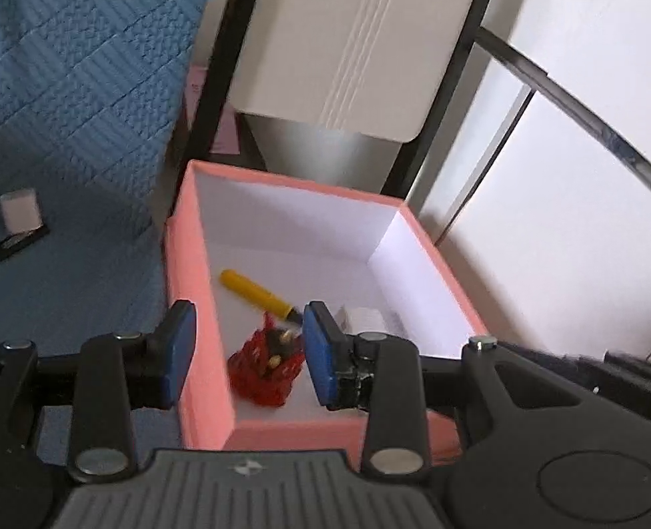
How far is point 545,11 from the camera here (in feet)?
2.08

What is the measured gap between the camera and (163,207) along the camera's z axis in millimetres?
646

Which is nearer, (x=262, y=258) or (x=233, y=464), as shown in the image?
(x=233, y=464)

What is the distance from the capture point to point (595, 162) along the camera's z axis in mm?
563

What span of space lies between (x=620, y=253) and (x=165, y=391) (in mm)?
589

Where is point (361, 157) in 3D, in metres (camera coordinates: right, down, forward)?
(0.075, -0.216, 1.011)

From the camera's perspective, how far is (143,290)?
0.55 meters

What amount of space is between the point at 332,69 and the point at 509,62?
280 millimetres

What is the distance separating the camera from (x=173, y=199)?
24.47 inches

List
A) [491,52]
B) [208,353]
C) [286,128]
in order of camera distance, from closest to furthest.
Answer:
[208,353], [491,52], [286,128]

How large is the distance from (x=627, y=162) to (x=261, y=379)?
487mm

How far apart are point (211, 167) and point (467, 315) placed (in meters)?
0.34

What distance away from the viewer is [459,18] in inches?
24.15

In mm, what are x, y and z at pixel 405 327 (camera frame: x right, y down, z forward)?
(104, 83, 649)

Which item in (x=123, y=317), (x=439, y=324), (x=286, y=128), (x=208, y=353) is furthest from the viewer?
(x=286, y=128)

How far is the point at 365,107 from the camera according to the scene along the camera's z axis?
638 mm

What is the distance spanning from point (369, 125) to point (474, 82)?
0.699 ft

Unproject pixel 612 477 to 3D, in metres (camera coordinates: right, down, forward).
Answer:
(0.042, 0.031, 0.059)

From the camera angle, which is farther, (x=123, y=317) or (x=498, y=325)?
(x=498, y=325)

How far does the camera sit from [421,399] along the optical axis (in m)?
0.09

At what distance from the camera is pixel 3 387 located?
0.238 ft

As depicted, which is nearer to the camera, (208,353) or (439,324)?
(208,353)

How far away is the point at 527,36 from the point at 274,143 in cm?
89.3
